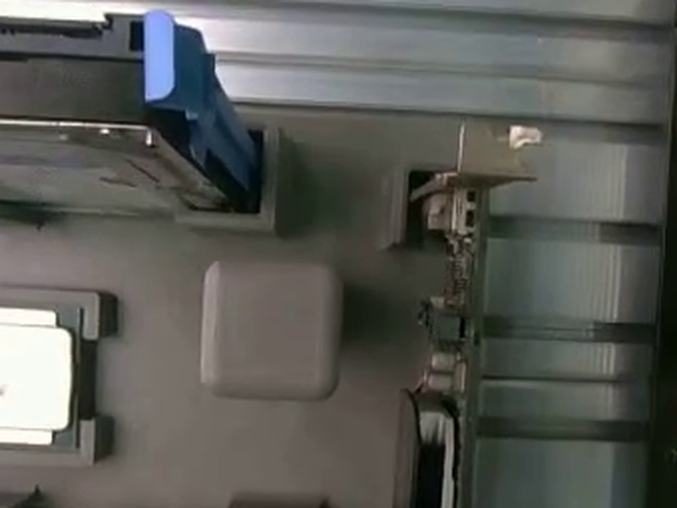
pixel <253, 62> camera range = 32 centimeters.
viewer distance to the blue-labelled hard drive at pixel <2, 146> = 17 centimeters.
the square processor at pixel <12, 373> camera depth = 29 centimeters.
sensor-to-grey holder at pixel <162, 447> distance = 30 centimeters.
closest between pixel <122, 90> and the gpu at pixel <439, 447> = Pixel <122, 90>.
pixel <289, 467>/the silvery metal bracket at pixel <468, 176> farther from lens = Pixel <289, 467>.
